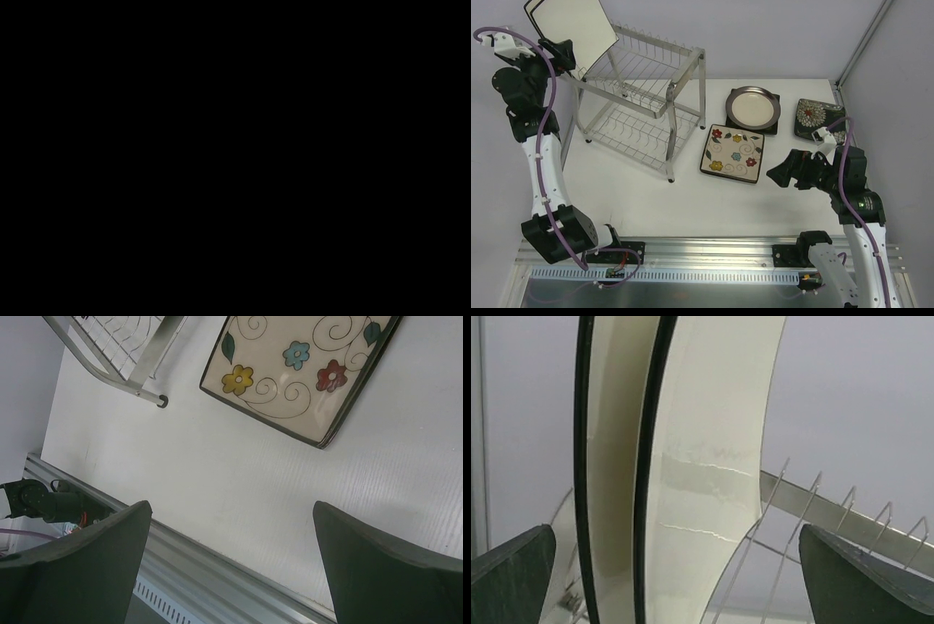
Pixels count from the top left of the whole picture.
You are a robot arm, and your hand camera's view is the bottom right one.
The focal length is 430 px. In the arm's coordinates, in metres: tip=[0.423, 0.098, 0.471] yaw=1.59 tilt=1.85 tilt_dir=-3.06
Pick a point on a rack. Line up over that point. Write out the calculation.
Rack: pixel (874, 528)
Spot straight below the gripper: (665, 570)
Error right in the image: about 0.193 m
Error up in the image: about 0.168 m
Image right, in the arm's axes = (cos(yaw), sin(yaw)) = (cos(1.59), sin(1.59)) = (-0.019, 1.000)
Image up, in the arm's axes = (-sin(yaw), cos(yaw)) = (-1.000, -0.019)
Move = error right * image right + error up * image up = 0.193 * (-0.019, 1.000) + 0.168 * (-1.000, -0.019) = (-0.172, 0.190) m
New position = tip + move = (0.423, 0.098) + (-0.172, 0.190) = (0.251, 0.288) m
Distance to move = sqrt((-0.172)^2 + 0.190^2) = 0.256 m
Lined up to begin with (within 0.02 m)? 0.256 >= 0.02, so no
